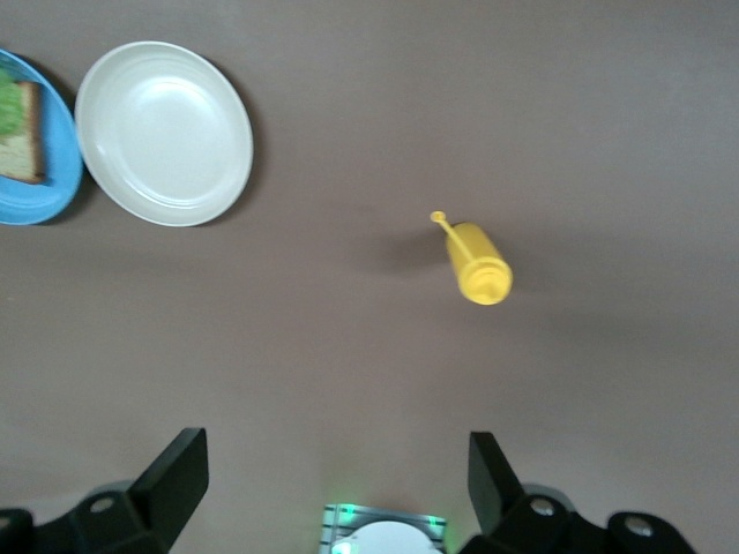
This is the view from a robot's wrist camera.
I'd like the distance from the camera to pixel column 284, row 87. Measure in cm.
50 cm
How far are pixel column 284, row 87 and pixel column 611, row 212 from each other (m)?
0.41 m
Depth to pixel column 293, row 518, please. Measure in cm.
72 cm
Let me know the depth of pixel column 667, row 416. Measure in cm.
62 cm
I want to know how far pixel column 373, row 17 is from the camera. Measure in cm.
47 cm
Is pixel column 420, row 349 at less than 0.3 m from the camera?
no
